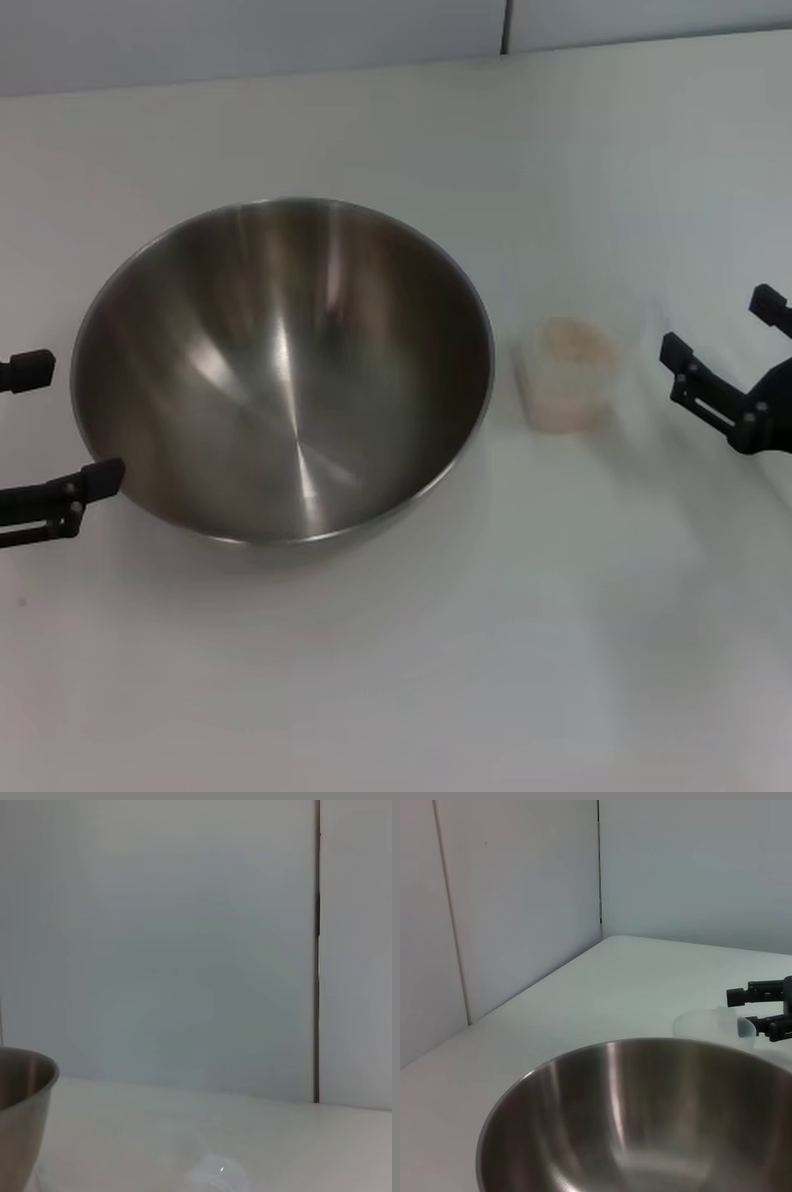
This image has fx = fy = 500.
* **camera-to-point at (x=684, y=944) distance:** 87 cm
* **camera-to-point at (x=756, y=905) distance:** 83 cm
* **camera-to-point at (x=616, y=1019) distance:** 62 cm
